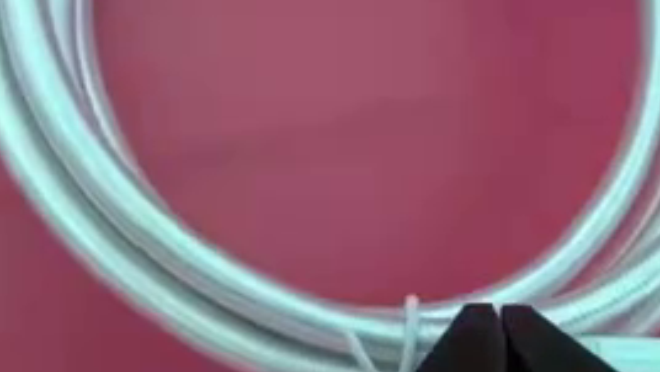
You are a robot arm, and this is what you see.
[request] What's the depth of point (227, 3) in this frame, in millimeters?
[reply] The depth is 157 mm.
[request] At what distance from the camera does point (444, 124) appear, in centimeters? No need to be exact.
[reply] It's 17 cm away.
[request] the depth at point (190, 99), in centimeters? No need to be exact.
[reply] It's about 15 cm away.
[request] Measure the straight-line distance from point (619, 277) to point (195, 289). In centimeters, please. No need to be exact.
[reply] It's about 7 cm.
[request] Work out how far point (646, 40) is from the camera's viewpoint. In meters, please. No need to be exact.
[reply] The camera is 0.14 m from point (646, 40).
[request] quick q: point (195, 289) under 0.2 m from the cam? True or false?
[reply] true
